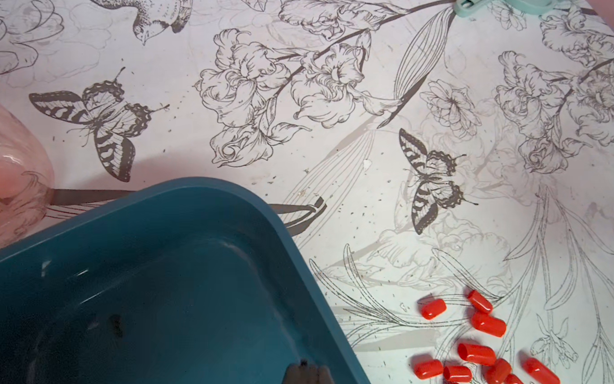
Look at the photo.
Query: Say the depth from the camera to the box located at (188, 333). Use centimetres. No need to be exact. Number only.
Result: 18
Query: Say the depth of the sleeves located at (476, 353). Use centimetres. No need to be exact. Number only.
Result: 20
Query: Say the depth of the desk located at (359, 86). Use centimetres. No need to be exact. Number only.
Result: 29
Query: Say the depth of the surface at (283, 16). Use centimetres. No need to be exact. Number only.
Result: 31
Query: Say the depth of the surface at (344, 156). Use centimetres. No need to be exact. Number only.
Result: 26
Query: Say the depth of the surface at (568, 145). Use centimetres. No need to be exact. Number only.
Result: 31
